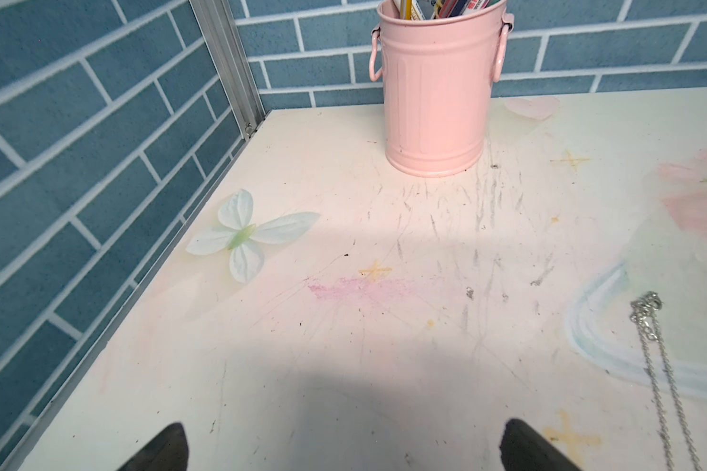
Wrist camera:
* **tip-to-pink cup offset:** right by 6.9 cm, up by 9.0 cm and forward by 19.2 cm
